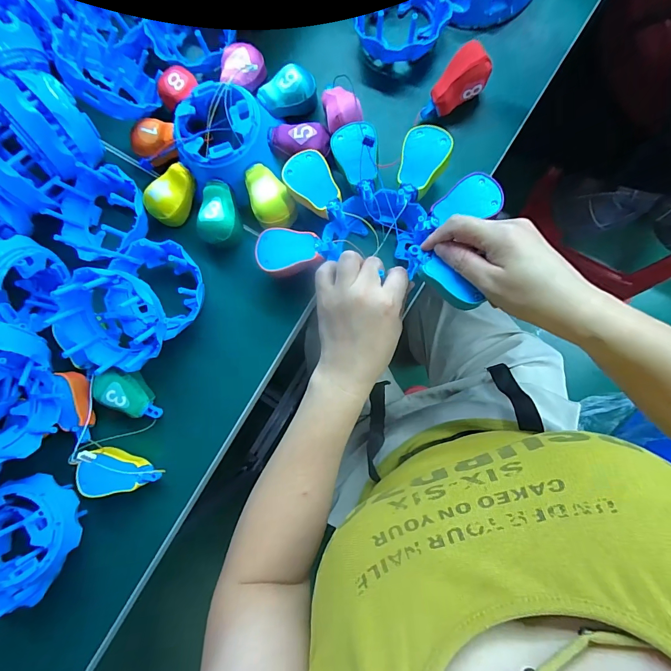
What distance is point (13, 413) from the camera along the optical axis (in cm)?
38.8

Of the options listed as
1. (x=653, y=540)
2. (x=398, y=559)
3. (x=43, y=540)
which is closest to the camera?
(x=653, y=540)

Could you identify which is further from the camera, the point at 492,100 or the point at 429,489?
the point at 492,100

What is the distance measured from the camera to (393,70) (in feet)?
1.433

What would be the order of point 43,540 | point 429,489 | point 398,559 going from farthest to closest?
point 43,540, point 429,489, point 398,559

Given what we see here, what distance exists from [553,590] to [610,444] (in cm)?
10.9

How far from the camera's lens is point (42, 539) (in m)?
0.362

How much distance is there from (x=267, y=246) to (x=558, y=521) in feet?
1.062

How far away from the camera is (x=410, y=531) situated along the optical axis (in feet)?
0.765

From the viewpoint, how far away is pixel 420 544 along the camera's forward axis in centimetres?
22.4

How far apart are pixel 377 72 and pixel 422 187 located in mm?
197

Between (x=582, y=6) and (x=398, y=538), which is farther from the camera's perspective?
(x=582, y=6)

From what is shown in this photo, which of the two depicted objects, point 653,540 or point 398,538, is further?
point 398,538

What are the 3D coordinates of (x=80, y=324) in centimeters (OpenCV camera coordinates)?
(-26.7, -1.2, 38.3)

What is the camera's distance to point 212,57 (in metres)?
0.445

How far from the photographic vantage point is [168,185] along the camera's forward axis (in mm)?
407

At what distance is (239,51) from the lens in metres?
0.420

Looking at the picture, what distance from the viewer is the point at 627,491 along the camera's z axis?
0.205 metres

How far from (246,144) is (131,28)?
23.8 cm

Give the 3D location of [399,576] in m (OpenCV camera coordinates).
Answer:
(0.038, 0.141, 0.215)

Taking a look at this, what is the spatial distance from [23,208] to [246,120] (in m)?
0.283

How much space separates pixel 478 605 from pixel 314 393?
0.197m

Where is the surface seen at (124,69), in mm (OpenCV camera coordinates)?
(-262, -331, 454)
